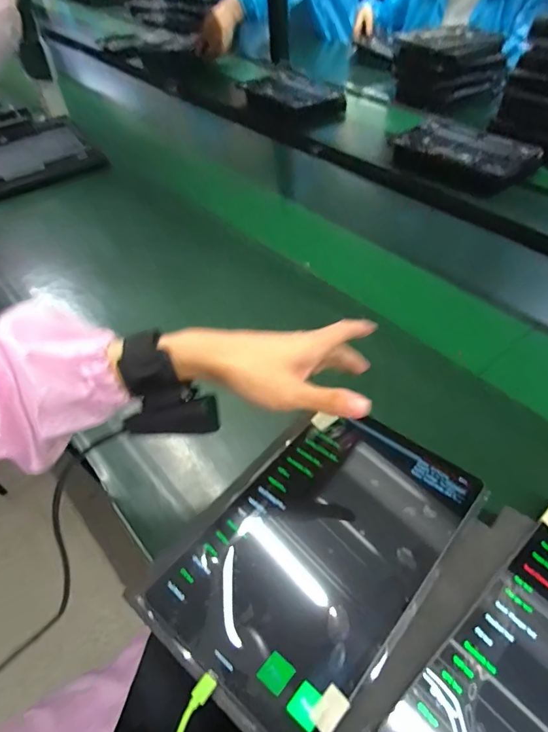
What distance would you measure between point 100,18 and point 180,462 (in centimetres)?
234.9

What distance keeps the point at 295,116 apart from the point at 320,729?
1203 millimetres

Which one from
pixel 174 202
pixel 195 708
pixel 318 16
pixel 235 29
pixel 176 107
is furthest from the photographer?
pixel 318 16

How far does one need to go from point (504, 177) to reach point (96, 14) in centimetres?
207.0

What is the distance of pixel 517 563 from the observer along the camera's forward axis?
0.287 meters

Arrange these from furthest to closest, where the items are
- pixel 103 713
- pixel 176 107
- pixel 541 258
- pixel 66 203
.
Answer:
1. pixel 176 107
2. pixel 66 203
3. pixel 541 258
4. pixel 103 713

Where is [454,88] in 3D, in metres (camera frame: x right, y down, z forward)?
(0.431, -0.617, 1.048)

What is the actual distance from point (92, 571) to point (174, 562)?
974 mm

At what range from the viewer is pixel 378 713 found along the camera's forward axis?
0.233 metres

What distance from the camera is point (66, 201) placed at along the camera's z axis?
35.34 inches

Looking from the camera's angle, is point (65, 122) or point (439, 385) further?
point (65, 122)

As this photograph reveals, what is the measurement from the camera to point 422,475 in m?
0.347

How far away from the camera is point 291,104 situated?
1131 mm

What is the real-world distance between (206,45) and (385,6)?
0.574m

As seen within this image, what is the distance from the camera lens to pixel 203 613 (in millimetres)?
291

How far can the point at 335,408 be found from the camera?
0.959 ft

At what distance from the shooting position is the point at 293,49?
166.8cm

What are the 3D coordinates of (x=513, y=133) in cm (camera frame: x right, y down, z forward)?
(51.3, -46.6, 92.4)

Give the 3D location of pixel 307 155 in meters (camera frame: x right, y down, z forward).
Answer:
(0.084, -0.436, 0.989)

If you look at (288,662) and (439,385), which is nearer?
(288,662)

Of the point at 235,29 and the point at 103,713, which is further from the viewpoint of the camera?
the point at 235,29

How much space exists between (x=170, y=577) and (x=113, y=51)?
5.819 ft

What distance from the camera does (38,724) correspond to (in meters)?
0.396
